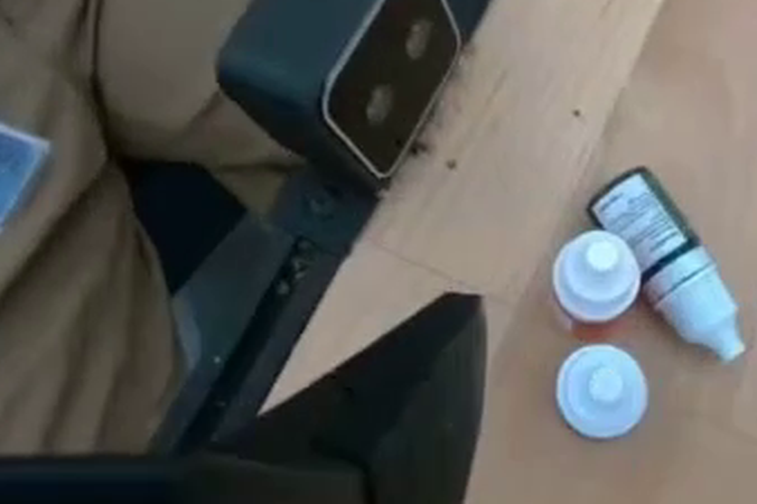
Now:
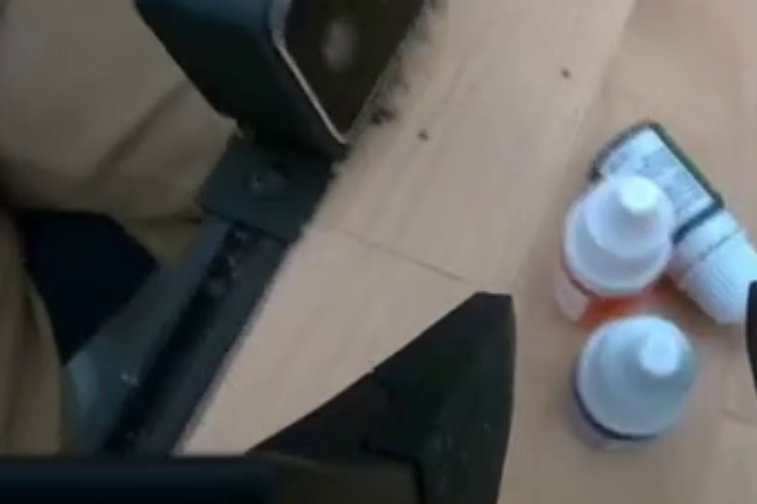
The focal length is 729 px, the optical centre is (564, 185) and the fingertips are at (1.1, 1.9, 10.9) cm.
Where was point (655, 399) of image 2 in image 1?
[609, 414]
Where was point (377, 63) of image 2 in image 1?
[412, 111]
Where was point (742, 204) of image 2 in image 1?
[722, 235]
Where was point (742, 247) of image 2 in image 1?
[712, 280]
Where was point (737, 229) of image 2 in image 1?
[709, 263]
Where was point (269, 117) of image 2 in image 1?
[323, 161]
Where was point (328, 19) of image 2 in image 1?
[371, 82]
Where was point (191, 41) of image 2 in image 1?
[261, 109]
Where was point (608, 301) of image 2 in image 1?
[586, 326]
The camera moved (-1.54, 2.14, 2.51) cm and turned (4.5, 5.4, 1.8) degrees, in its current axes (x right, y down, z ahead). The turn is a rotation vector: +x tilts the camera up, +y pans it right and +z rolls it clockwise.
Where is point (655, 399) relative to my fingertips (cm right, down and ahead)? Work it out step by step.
Same point in image 1: (609, 414)
Lens distortion: small
Without the rotation = (609, 414) rotated by (-4.5, -5.4, -1.8) degrees = (549, 478)
Parallax in x = 549 - 655 = -106 px
Pixels from centre = 549 - 564 = -15 px
Depth = (focal length * move right - pixels from centre * move ahead) / parallax = (729 * (-1.54) - (-15) * 2.51) / (-106) = (-1122.66 - (-37.65)) / (-106) = -1085.01 / (-106) = 10.2 cm
Right of the camera = (x - centre x) * depth / focal length = (655 - 564) * 10.2 / 729 = 1.3 cm
Down from the camera = (y - centre y) * depth / focal length = (399 - 185) * 10.2 / 729 = 3.0 cm
From the fingertips = (right, down, depth) - fingertips = (1.3, 3.0, 10.2) - (1.1, 1.9, 10.9) = (0.2, 1.1, -0.7) cm
Between the fingers? yes
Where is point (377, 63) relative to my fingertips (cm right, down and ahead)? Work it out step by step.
Same point in image 1: (412, 111)
Lens distortion: small
Without the rotation = (412, 111) rotated by (-4.5, -5.4, -1.8) degrees = (338, 173)
Parallax in y = 173 - 63 = 110 px
Pixels from centre = 173 - 185 = -12 px
Depth = (focal length * move down - pixels from centre * move ahead) / parallax = (729 * 2.14 - (-12) * 2.51) / 110 = (1560.06 - (-30.12)) / 110 = 1590.18 / 110 = 14.5 cm
Right of the camera = (x - centre x) * depth / focal length = (377 - 564) * 14.5 / 729 = -3.7 cm
Down from the camera = (y - centre y) * depth / focal length = (63 - 185) * 14.5 / 729 = -2.4 cm
From the fingertips = (right, down, depth) - fingertips = (-3.7, -2.4, 14.5) - (1.1, 1.9, 10.9) = (-4.8, -4.3, 3.6) cm
Between the fingers? no
